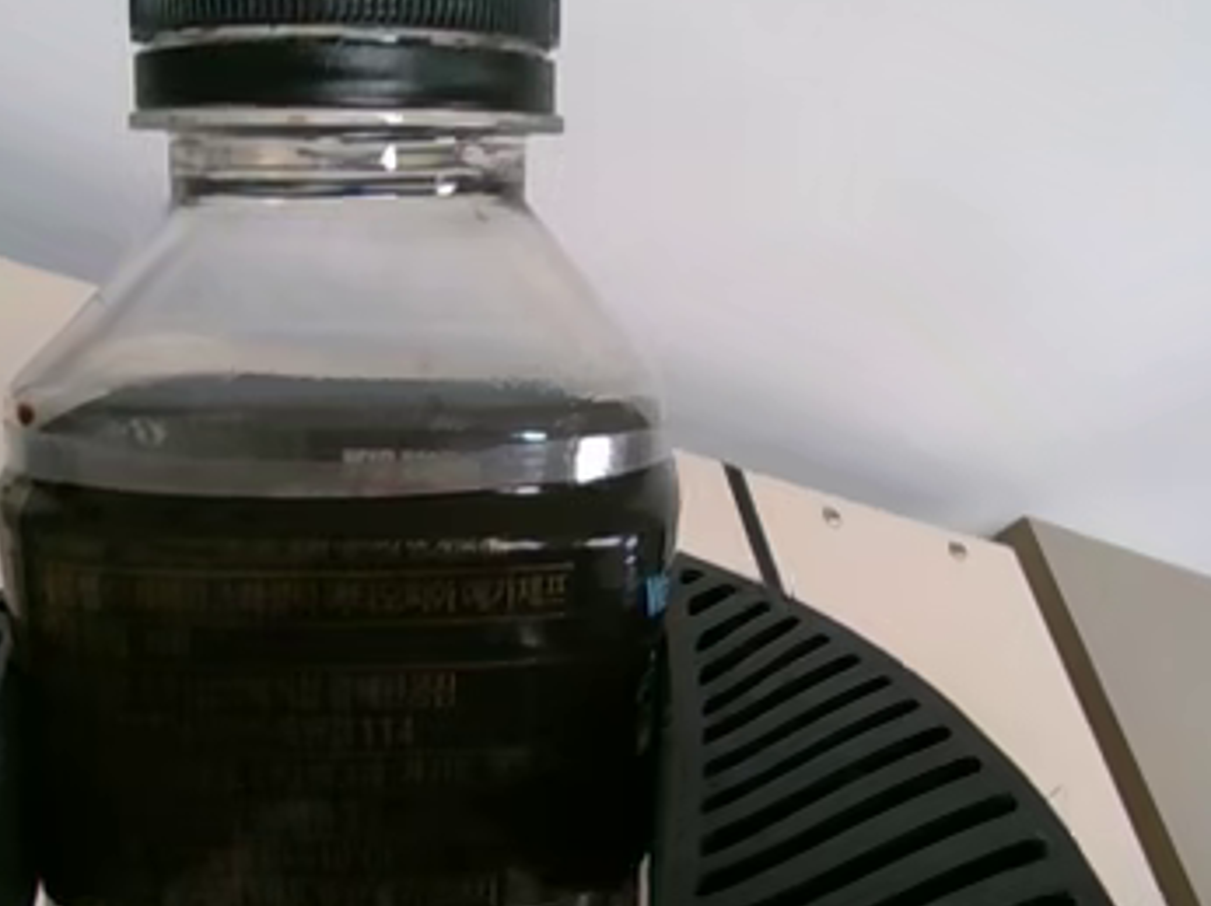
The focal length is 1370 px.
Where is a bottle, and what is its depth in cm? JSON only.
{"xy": [334, 498], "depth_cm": 9.7}
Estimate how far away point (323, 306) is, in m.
0.10
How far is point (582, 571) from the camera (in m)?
0.10
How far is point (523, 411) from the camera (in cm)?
10.0
